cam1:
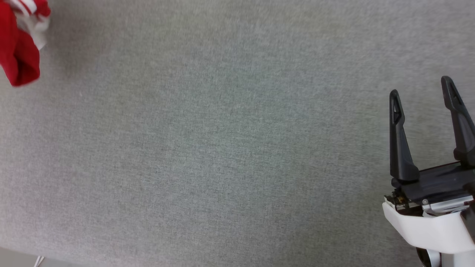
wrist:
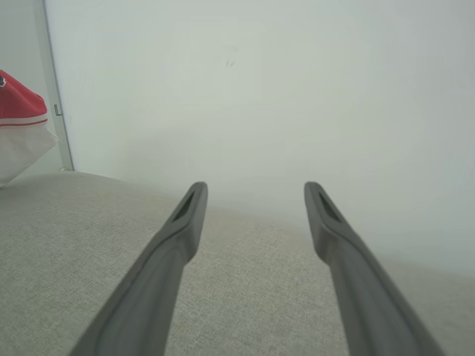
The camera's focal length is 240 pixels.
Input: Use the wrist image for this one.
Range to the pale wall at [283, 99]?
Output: Around 49.2cm.
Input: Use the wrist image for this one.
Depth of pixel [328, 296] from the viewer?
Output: Pixel [328, 296] sits about 23.4cm away.
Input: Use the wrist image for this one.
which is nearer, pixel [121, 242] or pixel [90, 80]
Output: pixel [121, 242]
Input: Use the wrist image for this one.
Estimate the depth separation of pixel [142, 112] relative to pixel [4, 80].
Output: 30.6cm behind.
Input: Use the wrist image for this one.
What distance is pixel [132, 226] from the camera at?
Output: Maybe 34.6cm.
